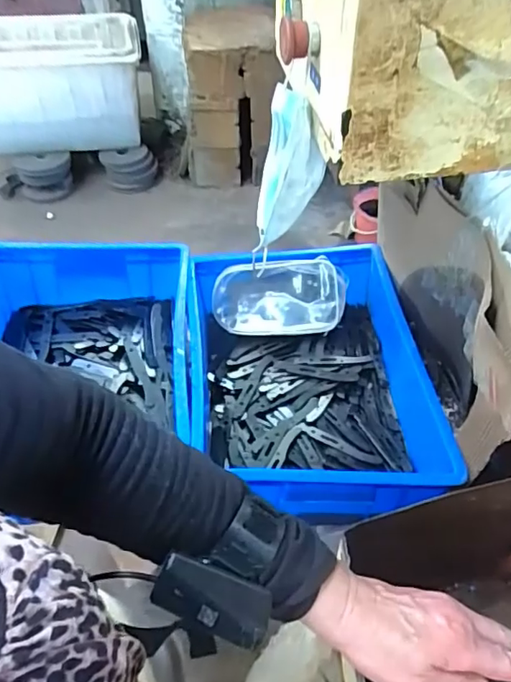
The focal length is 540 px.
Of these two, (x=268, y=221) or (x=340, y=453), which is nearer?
(x=268, y=221)

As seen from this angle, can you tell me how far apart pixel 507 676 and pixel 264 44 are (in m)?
1.845

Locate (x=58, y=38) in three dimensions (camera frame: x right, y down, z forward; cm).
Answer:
(-68.5, -106.3, 197.4)

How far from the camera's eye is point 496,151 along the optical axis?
0.483 m

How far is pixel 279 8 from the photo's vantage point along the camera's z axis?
0.605 m

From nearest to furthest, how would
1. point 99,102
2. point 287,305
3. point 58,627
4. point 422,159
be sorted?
1. point 58,627
2. point 422,159
3. point 287,305
4. point 99,102

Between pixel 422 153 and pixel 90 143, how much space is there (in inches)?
74.36

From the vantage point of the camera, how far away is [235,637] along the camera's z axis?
0.313 m

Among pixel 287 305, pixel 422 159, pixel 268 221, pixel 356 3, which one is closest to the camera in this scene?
pixel 356 3

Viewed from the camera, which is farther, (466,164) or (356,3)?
(466,164)

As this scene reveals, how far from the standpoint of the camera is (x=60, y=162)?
2140 millimetres

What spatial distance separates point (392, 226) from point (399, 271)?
72mm

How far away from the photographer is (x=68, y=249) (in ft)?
2.742

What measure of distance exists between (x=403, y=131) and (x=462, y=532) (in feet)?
1.207

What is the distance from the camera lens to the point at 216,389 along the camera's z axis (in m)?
0.776

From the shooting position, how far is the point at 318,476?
1.870 ft

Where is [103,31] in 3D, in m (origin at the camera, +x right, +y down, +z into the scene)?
(-0.555, -1.143, 2.064)

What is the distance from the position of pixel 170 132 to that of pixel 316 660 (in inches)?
87.95

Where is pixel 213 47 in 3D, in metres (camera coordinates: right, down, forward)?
(-0.128, -0.942, 1.776)

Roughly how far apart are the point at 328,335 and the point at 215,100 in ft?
4.553

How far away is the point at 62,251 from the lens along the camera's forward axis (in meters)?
0.838

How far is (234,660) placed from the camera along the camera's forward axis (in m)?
1.071
